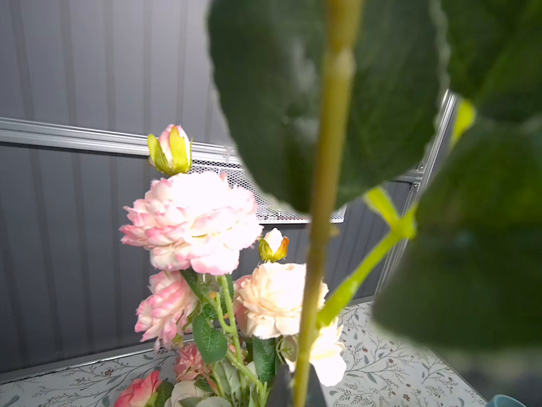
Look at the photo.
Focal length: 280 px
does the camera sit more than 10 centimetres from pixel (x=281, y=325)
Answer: yes
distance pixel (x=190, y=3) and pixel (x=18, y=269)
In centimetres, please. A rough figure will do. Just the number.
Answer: 56
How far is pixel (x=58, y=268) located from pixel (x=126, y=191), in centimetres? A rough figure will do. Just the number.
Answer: 20
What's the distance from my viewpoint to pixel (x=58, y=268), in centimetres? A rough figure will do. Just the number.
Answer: 59
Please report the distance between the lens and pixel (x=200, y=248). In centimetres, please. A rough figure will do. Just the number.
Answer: 16
